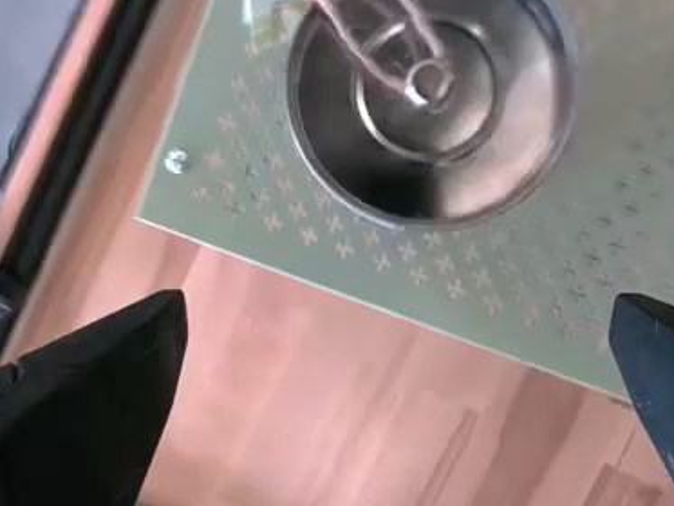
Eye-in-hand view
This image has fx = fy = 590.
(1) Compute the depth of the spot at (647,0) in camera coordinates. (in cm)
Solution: 36.6 centimetres.
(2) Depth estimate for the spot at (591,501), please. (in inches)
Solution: 15.7 inches.
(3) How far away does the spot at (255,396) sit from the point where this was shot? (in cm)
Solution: 41.1 centimetres.
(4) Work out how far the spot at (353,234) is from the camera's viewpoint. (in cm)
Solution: 24.2 centimetres.
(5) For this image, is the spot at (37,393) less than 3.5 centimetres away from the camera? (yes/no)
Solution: No.
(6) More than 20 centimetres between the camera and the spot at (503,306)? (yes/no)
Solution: Yes.
